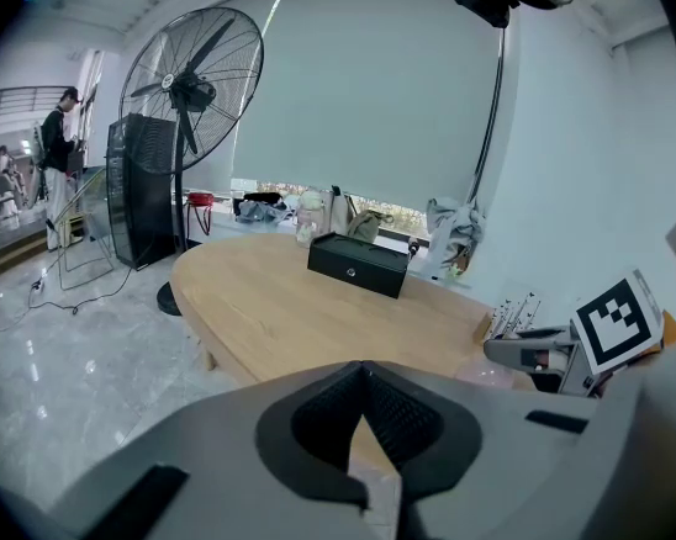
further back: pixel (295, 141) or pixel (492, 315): pixel (295, 141)
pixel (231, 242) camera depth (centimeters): 57.4
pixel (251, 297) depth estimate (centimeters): 34.5
